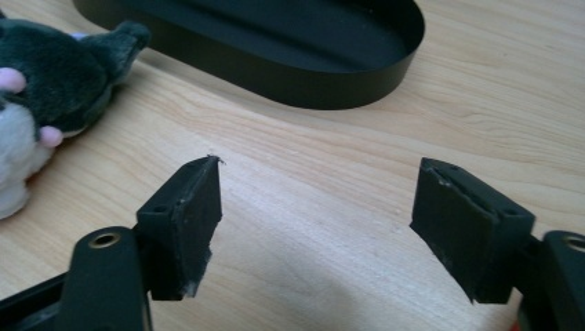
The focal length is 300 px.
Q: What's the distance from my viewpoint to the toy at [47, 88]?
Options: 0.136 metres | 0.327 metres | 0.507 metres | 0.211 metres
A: 0.136 metres
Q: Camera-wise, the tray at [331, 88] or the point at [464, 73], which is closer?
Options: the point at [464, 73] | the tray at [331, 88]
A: the tray at [331, 88]
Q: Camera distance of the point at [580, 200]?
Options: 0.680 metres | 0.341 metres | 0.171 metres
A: 0.171 metres
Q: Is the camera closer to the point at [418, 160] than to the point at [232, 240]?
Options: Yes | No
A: No
